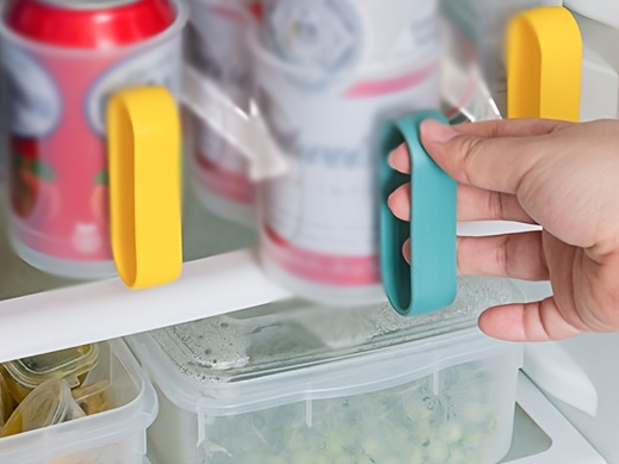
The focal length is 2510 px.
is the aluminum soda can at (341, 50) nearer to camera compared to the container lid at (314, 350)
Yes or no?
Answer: Yes
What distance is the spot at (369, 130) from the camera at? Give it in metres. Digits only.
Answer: 0.95
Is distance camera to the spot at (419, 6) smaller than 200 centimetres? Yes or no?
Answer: Yes
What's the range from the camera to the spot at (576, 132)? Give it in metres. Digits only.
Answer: 0.99
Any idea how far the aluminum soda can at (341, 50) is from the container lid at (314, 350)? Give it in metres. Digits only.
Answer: 0.29
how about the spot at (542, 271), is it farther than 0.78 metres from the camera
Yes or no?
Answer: Yes
